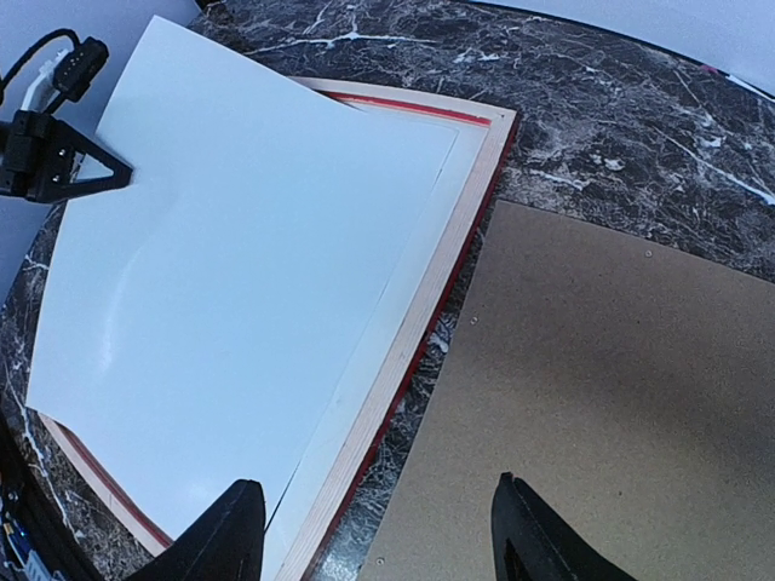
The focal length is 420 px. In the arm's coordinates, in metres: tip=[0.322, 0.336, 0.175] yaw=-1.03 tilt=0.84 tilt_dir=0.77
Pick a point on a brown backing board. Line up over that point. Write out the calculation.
Brown backing board: pixel (609, 369)
Going straight down, the gripper lands at: (442, 467)
Error right in the picture ≈ 0.109 m
Error up in the picture ≈ 0.051 m
Picture right, in the arm's axes = (cos(yaw), sin(yaw)) = (cos(-1.03), sin(-1.03)) = (0.515, -0.857)
Picture up, in the arm's axes = (-sin(yaw), cos(yaw)) = (0.857, 0.515)
Move = error right × picture right + error up × picture up = 0.109 × (0.515, -0.857) + 0.051 × (0.857, 0.515) = (0.100, -0.067) m
Target = tip + move = (0.322, 0.336) + (0.100, -0.067) = (0.422, 0.269) m
Distance to move = √(0.100² + (-0.067)²) = 0.120 m
Already lined up (within 0.02 m)? 0.120 ≥ 0.02, so no
